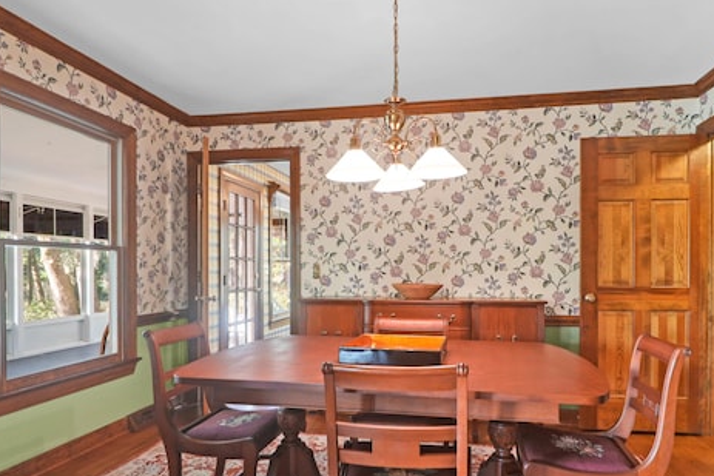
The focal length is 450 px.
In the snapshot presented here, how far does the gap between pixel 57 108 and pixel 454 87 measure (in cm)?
257

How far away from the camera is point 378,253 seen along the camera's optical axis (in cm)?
369

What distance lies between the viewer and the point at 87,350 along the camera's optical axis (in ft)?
20.3

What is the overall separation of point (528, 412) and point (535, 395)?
0.09m

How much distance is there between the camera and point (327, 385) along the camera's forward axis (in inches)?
52.3

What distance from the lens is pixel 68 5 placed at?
2.40 metres

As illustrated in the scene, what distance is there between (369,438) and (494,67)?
2.52 metres

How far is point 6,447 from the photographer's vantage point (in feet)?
7.87

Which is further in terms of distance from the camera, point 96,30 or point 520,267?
point 520,267

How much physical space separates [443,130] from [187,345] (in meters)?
2.83

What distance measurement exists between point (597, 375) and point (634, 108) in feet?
8.34

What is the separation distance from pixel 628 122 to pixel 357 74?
2057 millimetres

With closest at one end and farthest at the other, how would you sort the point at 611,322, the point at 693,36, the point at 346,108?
the point at 693,36
the point at 611,322
the point at 346,108

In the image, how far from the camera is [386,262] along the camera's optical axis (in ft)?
12.0

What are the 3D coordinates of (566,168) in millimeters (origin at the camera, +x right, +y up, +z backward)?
(1619, 525, -3422)

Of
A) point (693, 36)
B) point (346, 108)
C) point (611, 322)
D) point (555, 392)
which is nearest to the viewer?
point (555, 392)

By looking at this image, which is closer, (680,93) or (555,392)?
(555,392)

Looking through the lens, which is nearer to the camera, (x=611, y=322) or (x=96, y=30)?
(x=96, y=30)

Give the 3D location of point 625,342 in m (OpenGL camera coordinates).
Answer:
(1.93, -0.76, -3.08)

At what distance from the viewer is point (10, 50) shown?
257 centimetres

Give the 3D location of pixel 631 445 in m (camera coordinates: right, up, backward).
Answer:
(1.82, -1.38, -2.78)

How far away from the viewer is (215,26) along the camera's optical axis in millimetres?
2564

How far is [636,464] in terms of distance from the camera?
1.54 metres
